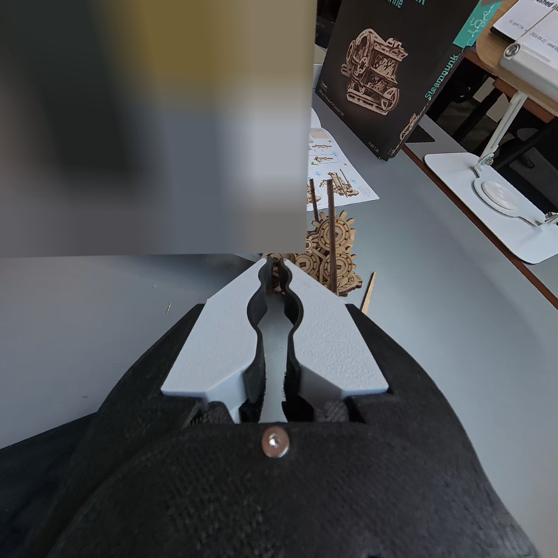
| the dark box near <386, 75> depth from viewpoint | 12.0 inches. |
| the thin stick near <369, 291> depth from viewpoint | 8.6 inches. |
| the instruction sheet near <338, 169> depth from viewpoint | 12.3 inches. |
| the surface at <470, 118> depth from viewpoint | 59.3 inches. |
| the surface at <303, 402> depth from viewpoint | 6.3 inches. |
